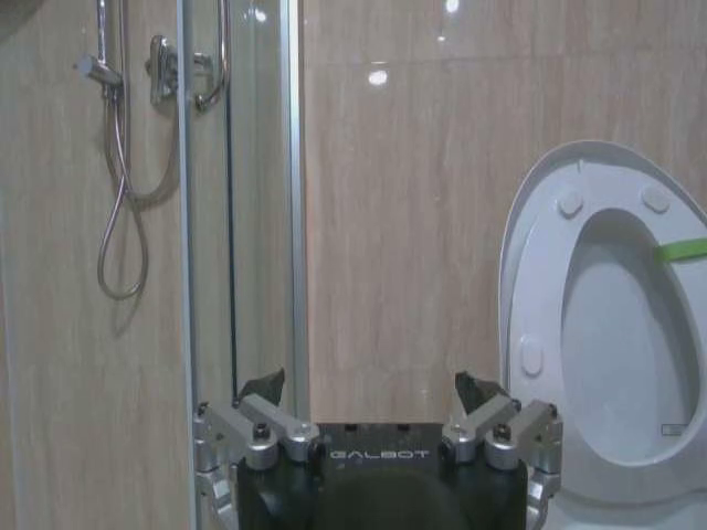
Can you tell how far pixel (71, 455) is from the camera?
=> 94.1 centimeters
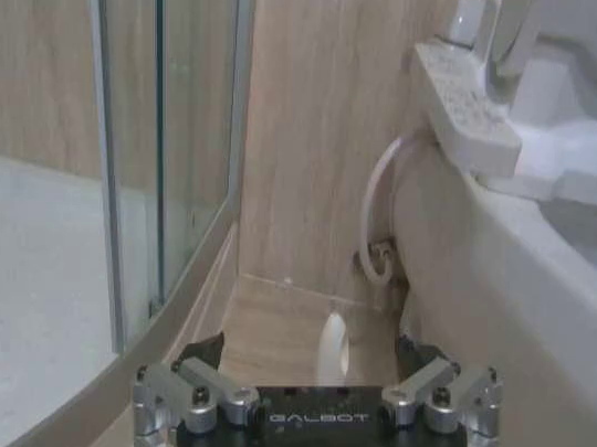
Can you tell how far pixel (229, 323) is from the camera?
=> 72.3 centimeters
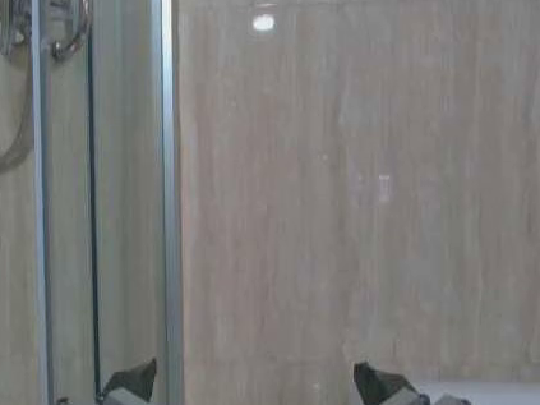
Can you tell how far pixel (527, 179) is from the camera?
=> 89.0 centimeters
